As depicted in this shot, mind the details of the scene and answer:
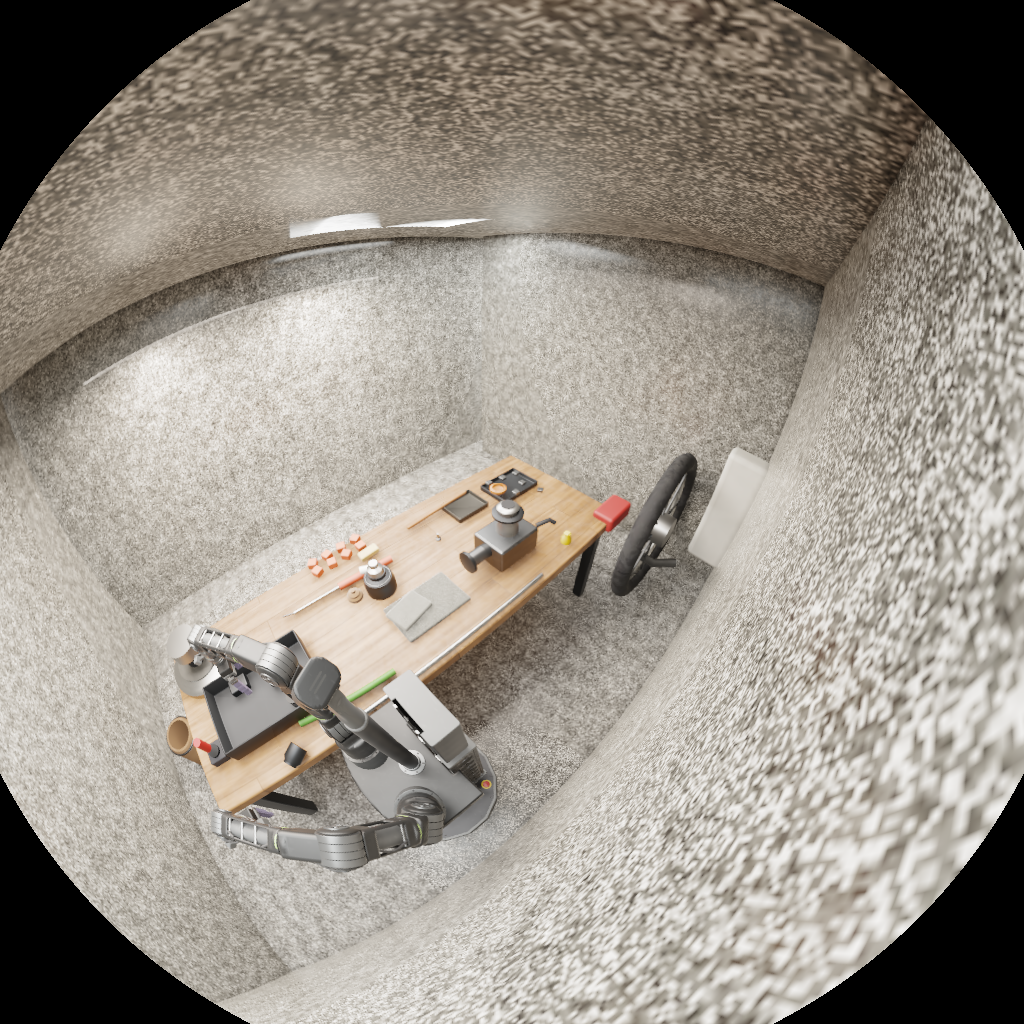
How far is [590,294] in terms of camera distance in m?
2.20

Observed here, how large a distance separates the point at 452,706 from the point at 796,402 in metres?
2.60

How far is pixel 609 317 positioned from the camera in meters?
2.20

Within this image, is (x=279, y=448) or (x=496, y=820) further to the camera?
(x=279, y=448)

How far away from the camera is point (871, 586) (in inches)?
6.08

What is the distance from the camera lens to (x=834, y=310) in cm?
68.0

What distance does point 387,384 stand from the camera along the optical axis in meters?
2.90

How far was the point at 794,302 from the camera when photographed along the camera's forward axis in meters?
1.27

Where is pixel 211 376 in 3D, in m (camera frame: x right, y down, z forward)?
(-2.144, -0.967, 1.678)

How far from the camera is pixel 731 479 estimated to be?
73.41 inches

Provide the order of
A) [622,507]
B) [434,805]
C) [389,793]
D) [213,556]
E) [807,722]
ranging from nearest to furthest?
[807,722] < [434,805] < [389,793] < [622,507] < [213,556]

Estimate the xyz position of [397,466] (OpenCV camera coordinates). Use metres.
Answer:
(-1.196, -0.475, 3.466)

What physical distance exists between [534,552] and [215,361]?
2554 millimetres

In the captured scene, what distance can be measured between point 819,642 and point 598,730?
1.92 m

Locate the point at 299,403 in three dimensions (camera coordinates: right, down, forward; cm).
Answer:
(-172.4, -88.0, 235.2)

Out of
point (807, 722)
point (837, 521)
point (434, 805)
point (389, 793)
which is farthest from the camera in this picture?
point (389, 793)

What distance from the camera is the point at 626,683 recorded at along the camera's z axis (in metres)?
1.94

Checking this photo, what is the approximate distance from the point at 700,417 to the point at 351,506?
123.74 inches

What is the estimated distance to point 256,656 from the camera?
2.035ft

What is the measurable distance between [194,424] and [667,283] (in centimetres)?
345.6

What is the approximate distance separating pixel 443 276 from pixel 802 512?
131.23 inches

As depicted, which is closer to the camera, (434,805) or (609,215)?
(434,805)

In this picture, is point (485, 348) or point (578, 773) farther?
point (485, 348)
